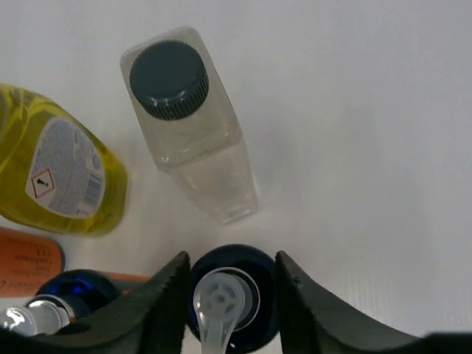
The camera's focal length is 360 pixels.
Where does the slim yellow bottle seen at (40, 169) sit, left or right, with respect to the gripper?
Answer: left
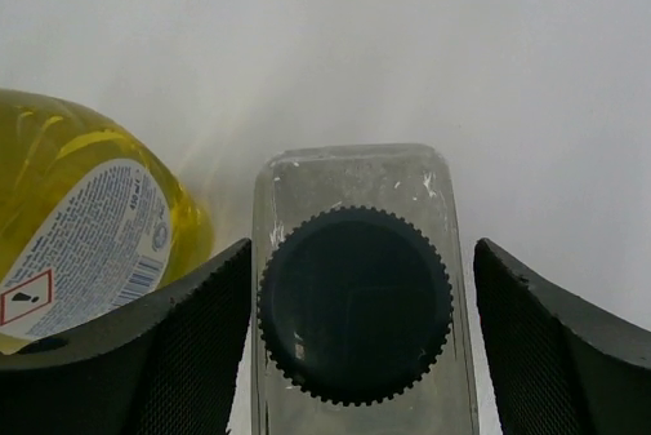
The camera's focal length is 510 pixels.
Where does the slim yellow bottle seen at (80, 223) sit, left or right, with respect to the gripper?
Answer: left
